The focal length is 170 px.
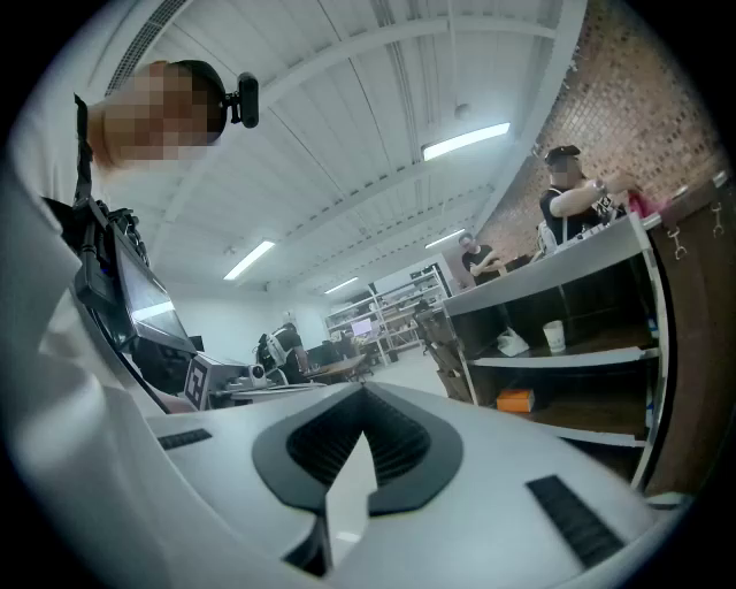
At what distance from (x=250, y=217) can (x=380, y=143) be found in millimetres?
1854

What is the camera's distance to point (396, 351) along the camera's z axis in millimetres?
4162

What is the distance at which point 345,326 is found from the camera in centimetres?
433.0

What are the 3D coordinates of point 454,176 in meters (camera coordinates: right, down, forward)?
(1.443, -1.964, 2.403)

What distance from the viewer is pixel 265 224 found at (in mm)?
2179

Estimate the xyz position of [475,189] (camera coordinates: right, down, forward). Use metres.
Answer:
(2.176, -2.131, 2.887)

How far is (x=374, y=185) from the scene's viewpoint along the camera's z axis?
217.4 cm

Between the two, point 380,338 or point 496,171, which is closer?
point 496,171

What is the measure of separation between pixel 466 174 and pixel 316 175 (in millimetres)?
2453

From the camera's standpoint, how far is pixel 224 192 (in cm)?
140.3

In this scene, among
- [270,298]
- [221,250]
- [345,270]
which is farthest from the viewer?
[345,270]

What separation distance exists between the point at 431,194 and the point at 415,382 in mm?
3236

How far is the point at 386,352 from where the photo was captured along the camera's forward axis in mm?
4173

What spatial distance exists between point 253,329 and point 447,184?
466.6cm

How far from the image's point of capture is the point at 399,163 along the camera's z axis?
6.369ft

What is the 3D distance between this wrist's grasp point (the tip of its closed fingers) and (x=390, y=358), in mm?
4371

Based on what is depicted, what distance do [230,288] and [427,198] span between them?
14.015 feet

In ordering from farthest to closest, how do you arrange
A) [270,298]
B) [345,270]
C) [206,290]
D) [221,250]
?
[345,270]
[270,298]
[206,290]
[221,250]

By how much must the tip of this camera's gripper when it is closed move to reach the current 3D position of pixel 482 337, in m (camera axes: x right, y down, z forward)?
(0.584, 0.168, 0.667)

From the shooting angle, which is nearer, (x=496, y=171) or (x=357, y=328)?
(x=496, y=171)

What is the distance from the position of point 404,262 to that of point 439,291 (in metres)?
1.167

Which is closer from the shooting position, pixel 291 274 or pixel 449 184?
pixel 449 184

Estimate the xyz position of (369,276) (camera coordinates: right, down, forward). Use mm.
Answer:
(34, -462, 4610)

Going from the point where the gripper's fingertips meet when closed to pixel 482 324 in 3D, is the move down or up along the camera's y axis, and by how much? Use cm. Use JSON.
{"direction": "down", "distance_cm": 10.8}

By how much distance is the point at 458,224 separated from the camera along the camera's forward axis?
13.212 feet

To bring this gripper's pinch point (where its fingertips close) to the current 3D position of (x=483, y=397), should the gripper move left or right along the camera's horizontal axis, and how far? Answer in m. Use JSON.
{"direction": "right", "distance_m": 0.558}

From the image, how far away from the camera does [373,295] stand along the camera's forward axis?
4.420 m
